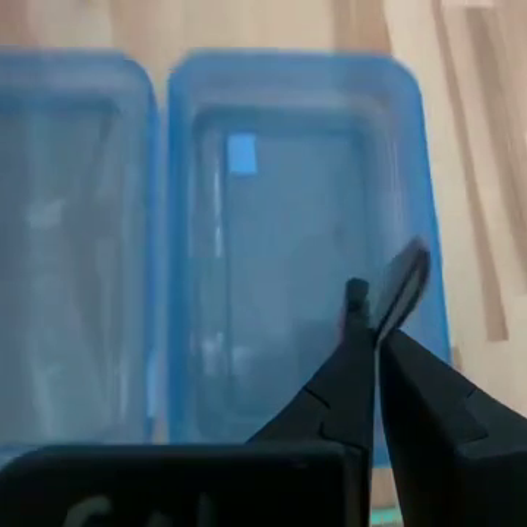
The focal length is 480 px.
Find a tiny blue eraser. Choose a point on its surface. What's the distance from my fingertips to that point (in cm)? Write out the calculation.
Where the fingertips would meet: at (373, 350), depth: about 11.0 cm
Tiny blue eraser: at (242, 141), depth: about 27.8 cm
Forward = object depth - fingertip depth = 27.8 - 11.0 = 16.8 cm
Right of the fingertips: about -6.2 cm
Down from the fingertips: about -9.3 cm
Straight-line distance = sqrt(forward^2 + right^2 + down^2) = sqrt(16.8^2 + (-6.2)^2 + (-9.3)^2) = 20.2 cm
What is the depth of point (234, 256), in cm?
26.5
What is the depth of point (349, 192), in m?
0.287
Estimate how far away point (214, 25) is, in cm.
29.2
